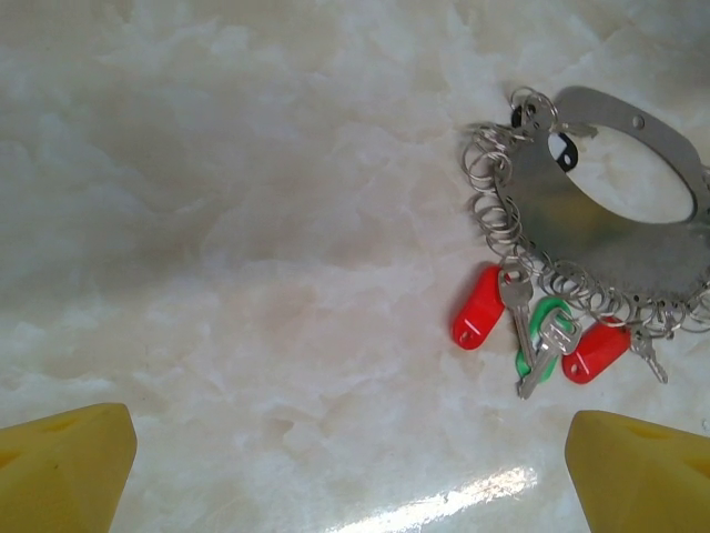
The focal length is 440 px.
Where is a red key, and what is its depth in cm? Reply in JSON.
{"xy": [482, 311], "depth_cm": 22.2}
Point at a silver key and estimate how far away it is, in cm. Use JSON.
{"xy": [558, 341], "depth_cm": 23.9}
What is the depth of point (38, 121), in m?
0.187
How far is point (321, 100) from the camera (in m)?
0.220
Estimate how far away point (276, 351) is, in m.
0.203
